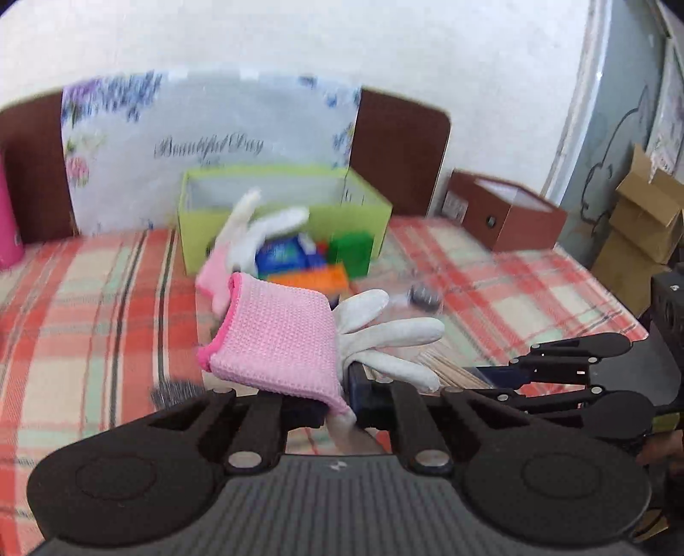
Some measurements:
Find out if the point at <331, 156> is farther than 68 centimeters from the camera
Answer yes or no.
No.
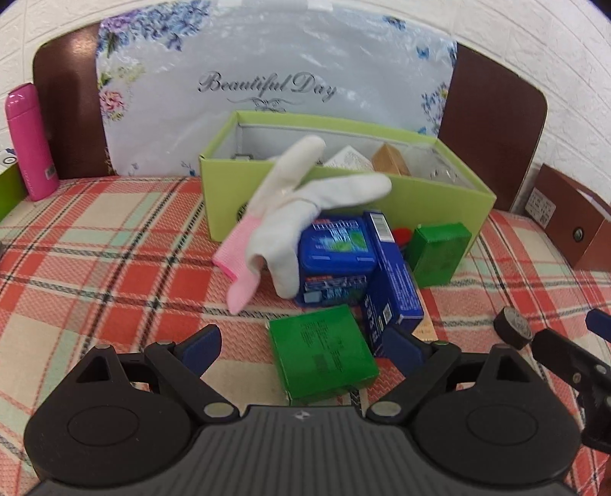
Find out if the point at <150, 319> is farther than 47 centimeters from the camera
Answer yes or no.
No.
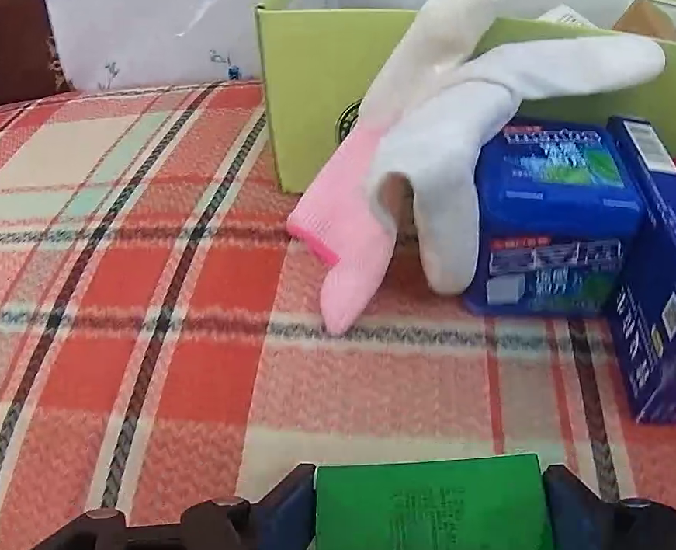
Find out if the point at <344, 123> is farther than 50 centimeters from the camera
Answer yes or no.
No.
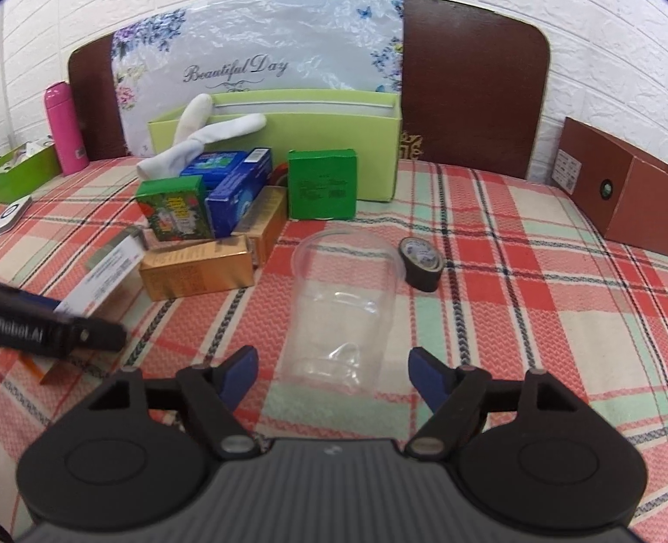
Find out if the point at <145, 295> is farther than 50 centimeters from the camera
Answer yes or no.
No.
